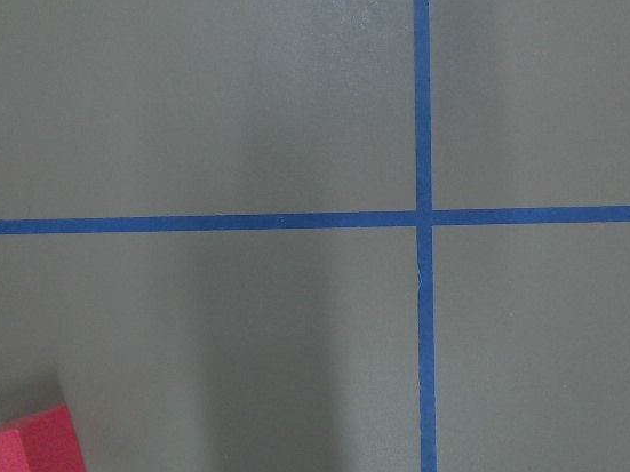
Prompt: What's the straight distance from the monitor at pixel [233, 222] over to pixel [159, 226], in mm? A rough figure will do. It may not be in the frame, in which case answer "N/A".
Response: N/A

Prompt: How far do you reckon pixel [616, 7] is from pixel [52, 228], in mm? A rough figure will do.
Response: 400 mm

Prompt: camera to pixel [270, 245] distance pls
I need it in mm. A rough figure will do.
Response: I'd estimate 352 mm.

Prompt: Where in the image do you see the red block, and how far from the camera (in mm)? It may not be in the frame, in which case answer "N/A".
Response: [24, 465], 316 mm

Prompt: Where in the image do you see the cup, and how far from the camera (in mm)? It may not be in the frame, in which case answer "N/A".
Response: N/A

